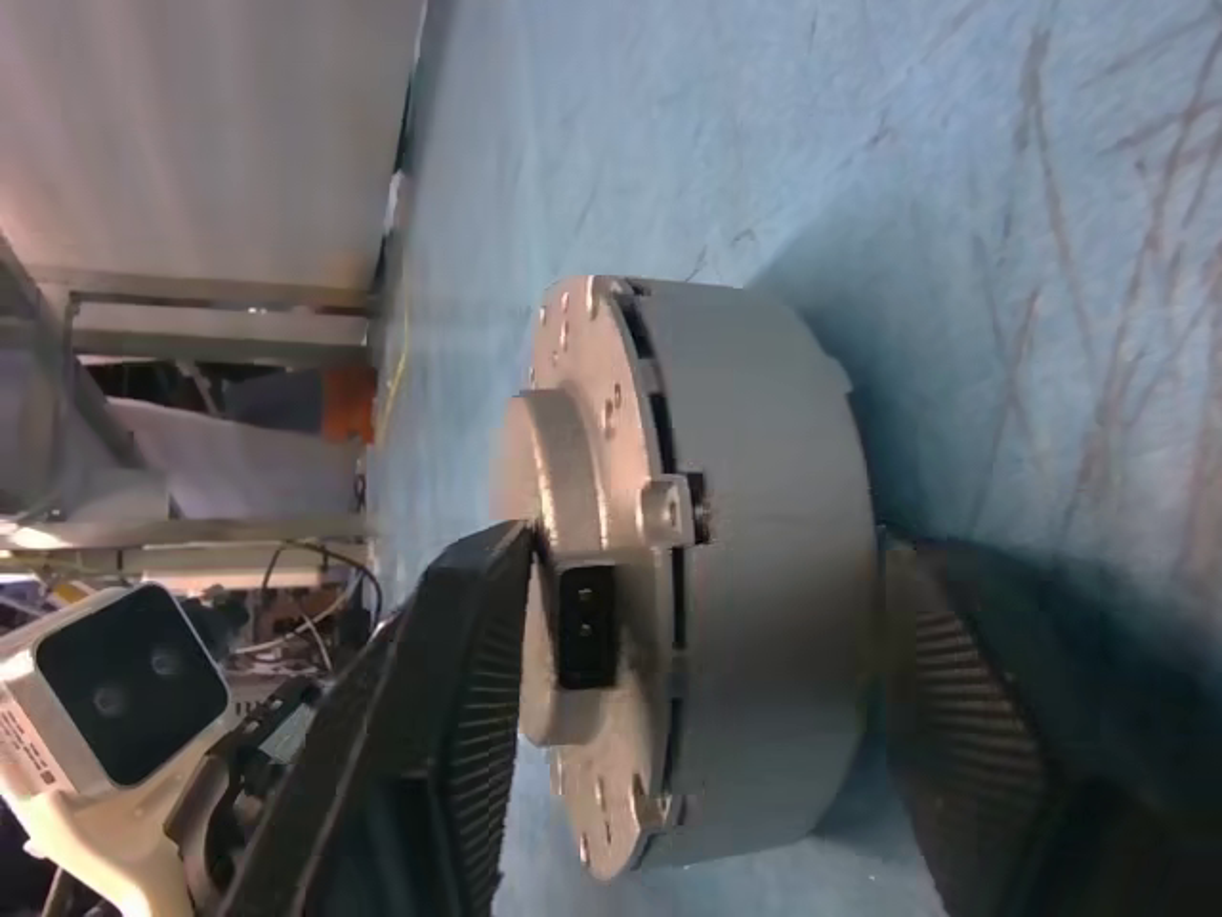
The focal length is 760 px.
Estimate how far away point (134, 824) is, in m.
0.178
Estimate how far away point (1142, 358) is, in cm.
7.3
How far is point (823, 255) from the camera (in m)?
0.117
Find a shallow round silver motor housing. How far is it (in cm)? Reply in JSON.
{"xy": [680, 449], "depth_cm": 8.9}
